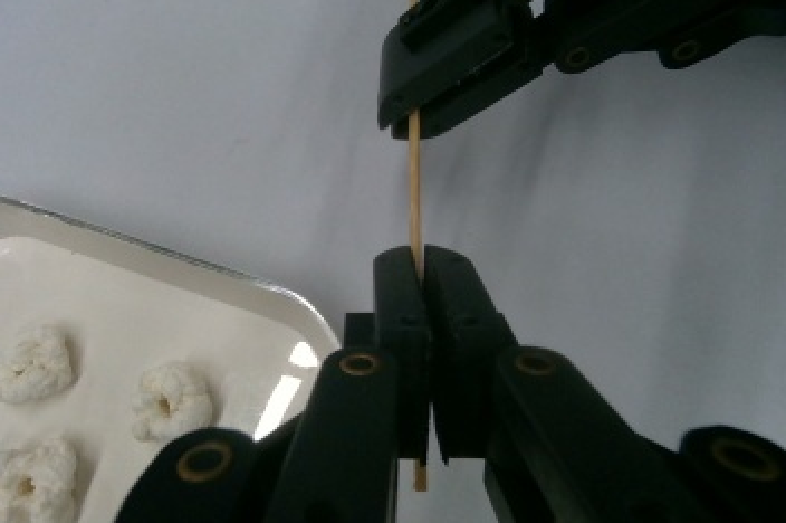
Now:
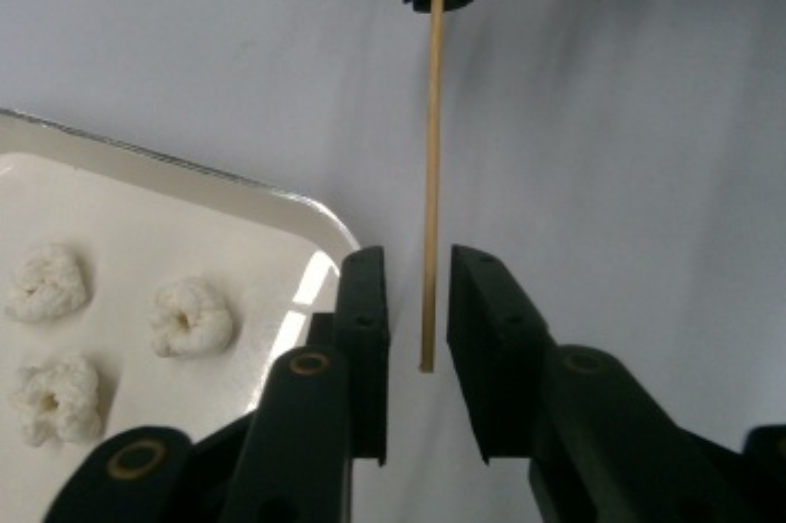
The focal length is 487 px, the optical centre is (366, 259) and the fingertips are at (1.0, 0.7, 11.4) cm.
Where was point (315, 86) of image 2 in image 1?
[301, 182]
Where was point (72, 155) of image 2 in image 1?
[71, 241]
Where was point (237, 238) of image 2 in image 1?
[222, 324]
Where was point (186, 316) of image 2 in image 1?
[168, 400]
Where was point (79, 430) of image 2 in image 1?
[53, 516]
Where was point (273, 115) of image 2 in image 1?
[260, 208]
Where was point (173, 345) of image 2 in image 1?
[153, 429]
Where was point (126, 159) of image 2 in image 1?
[121, 248]
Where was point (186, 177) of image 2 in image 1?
[177, 267]
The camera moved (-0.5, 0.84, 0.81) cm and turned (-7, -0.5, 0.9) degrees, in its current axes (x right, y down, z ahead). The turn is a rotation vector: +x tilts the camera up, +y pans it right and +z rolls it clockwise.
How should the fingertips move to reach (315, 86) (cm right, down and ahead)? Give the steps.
Same point in image 1: (301, 182)
Lens distortion: small
Without the rotation = (301, 182) rotated by (7, 0.5, -0.9) degrees = (302, 121)
Disparity in y = 121 − 86 = 35 px
Pixels from centre = 121 − 259 = -138 px
Depth = (focal length × move down − pixels from centre × move ahead) ÷ disparity = (487 × 0.84 − (-138) × 0.81) ÷ 35 = (409.08 − (-111.78)) ÷ 35 = 520.86 ÷ 35 = 14.9 cm
Right of the camera = (x − centre x) × depth ÷ focal length = (315 − 366) × 14.9 ÷ 487 = -1.6 cm
Down from the camera = (y − centre y) × depth ÷ focal length = (86 − 259) × 14.9 ÷ 487 = -5.3 cm
Offset = (right, down, depth) − fingertips = (-1.6, -5.3, 14.9) − (1.0, 0.7, 11.4) = (-2.6, -6.0, 3.5) cm
Would closing now pinch that exact spot? no
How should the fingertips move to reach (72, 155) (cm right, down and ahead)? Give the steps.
Same point in image 1: (71, 241)
Lens distortion: small
Without the rotation = (71, 241) rotated by (7, 0.5, -0.9) degrees = (73, 186)
Disparity in y = 186 − 155 = 31 px
Pixels from centre = 186 − 259 = -73 px
Depth = (focal length × move down − pixels from centre × move ahead) ÷ disparity = (487 × 0.84 − (-73) × 0.81) ÷ 31 = (409.08 − (-59.13)) ÷ 31 = 468.21 ÷ 31 = 15.1 cm
Right of the camera = (x − centre x) × depth ÷ focal length = (72 − 366) × 15.1 ÷ 487 = -9.1 cm
Down from the camera = (y − centre y) × depth ÷ focal length = (155 − 259) × 15.1 ÷ 487 = -3.2 cm
Offset = (right, down, depth) − fingertips = (-9.1, -3.2, 15.1) − (1.0, 0.7, 11.4) = (-10.1, -3.9, 3.7) cm
Would closing now pinch that exact spot? no
